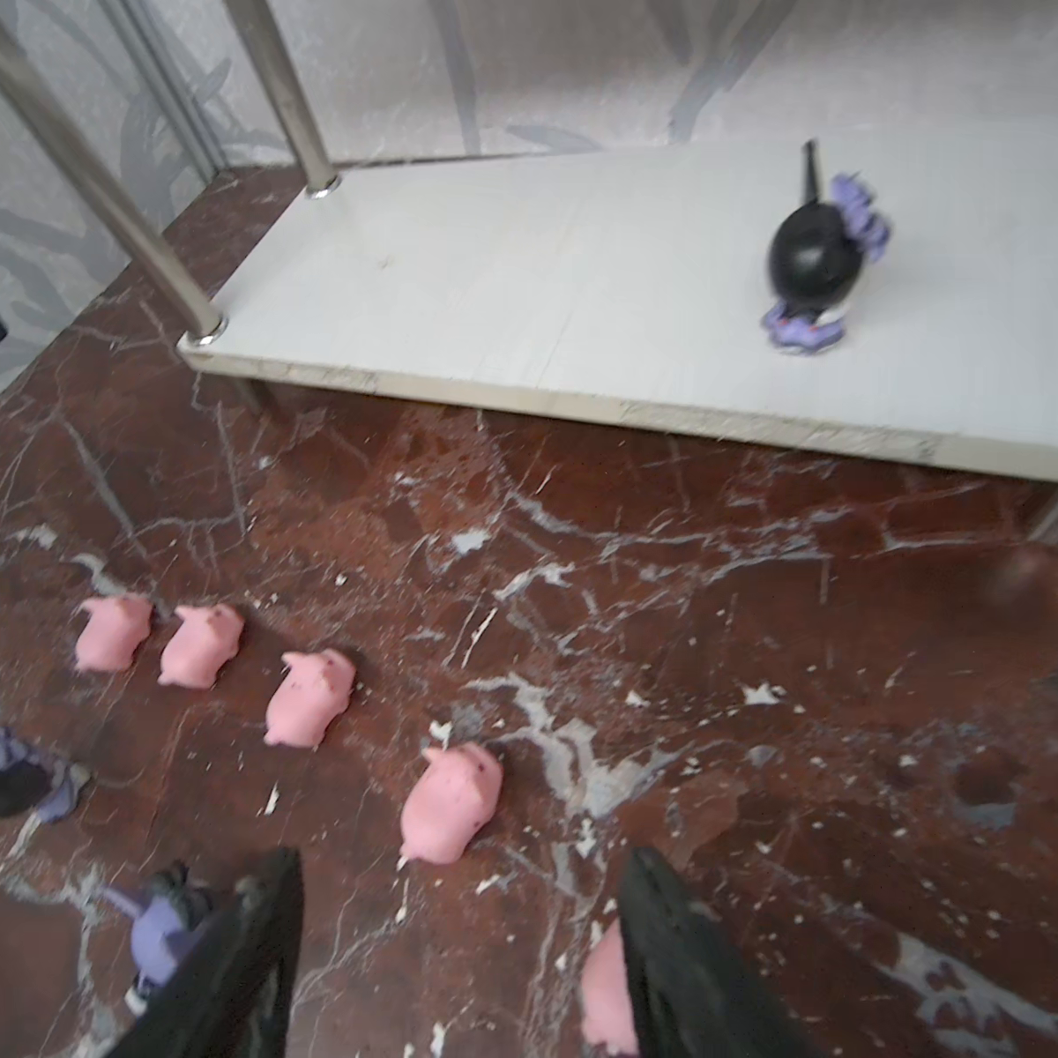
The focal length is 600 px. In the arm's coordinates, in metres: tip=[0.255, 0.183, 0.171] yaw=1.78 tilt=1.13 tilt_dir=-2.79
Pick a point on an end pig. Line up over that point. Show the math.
End pig: pixel (603, 993)
Going straight down, the gripper lands at: (588, 957)
Offset right in the picture ≈ 0.006 m
Offset up in the picture ≈ -0.010 m
Picture right, in the arm's axes = (cos(yaw), sin(yaw)) = (cos(1.78), sin(1.78)) = (-0.208, 0.978)
Picture up, in the arm's axes = (-sin(yaw), cos(yaw)) = (-0.978, -0.208)
Move = offset right × picture right + offset up × picture up = 0.006 × (-0.208, 0.978) + (-0.010) × (-0.978, -0.208) = (0.009, 0.008) m
New position = tip + move = (0.255, 0.183) + (0.009, 0.008) = (0.264, 0.191) m
Length of the move = √(0.009² + 0.008²) = 0.012 m
Already lined up (within 0.02 m)? 0.012 < 0.02, so yes
